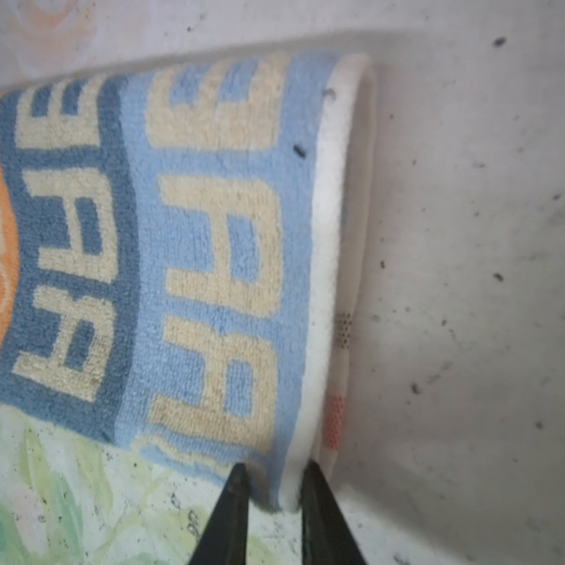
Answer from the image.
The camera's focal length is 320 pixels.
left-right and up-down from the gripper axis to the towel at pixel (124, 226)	0.046m to the left / 0.061m up
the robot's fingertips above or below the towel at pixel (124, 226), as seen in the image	below
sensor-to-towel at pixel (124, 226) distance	0.098m
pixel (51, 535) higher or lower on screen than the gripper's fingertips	lower
